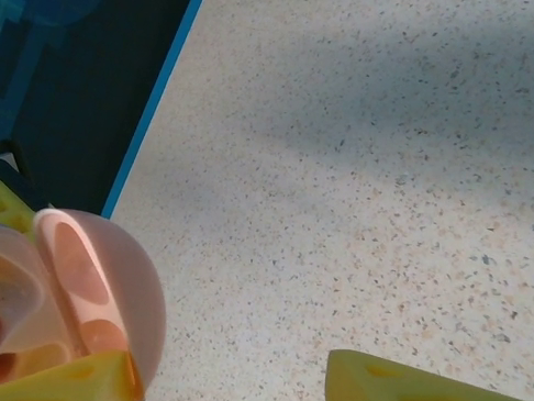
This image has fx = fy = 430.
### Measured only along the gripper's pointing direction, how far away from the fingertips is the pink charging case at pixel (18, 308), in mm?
6

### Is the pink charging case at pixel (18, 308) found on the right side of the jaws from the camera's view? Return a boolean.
false

